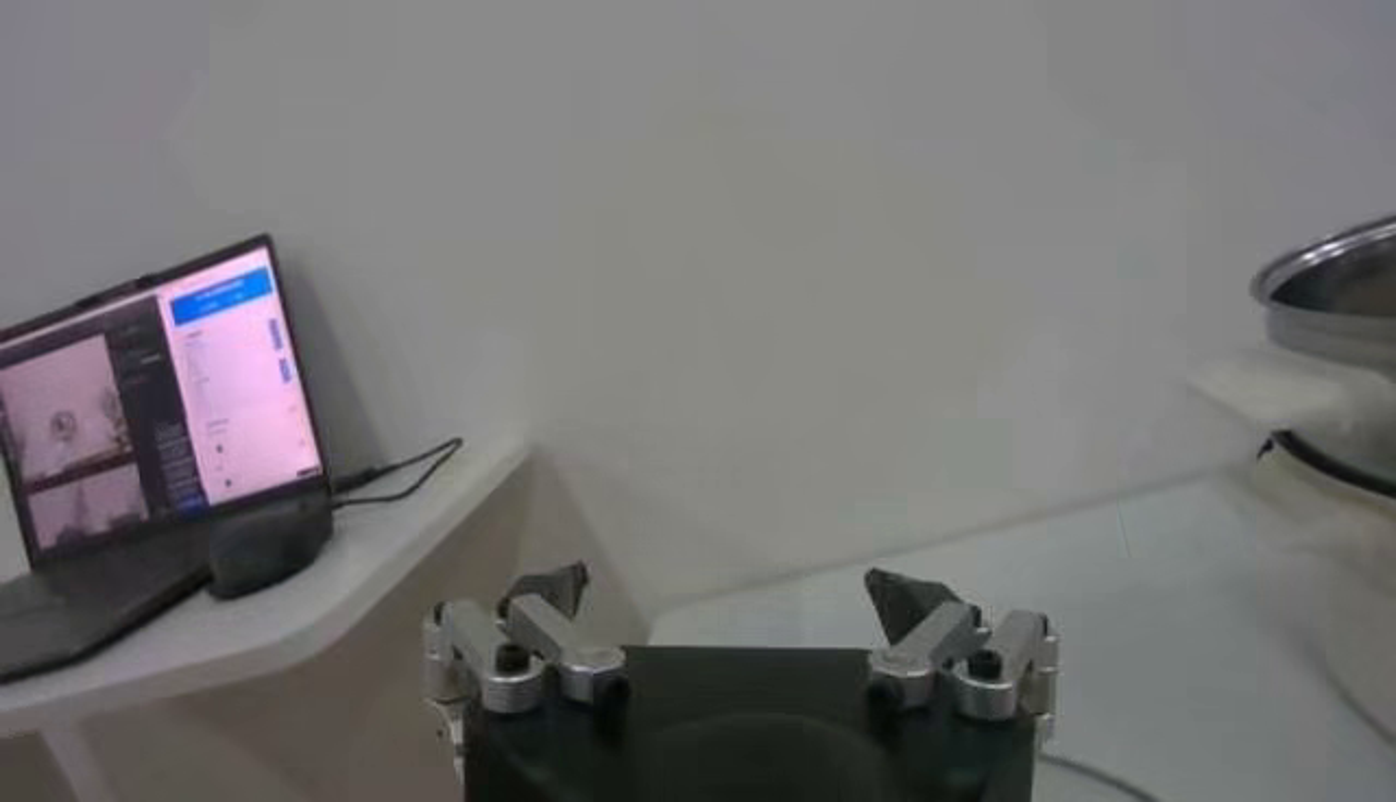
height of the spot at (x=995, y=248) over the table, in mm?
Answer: 241 mm
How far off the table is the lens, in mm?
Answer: 339 mm
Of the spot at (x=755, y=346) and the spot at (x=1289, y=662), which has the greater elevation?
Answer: the spot at (x=755, y=346)
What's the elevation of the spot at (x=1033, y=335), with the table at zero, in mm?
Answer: 161 mm
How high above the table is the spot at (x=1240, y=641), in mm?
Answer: 0 mm
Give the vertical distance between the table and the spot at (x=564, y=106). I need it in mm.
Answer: 467 mm
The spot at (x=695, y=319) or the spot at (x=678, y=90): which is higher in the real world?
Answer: the spot at (x=678, y=90)
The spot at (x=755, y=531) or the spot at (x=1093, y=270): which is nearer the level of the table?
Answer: the spot at (x=755, y=531)
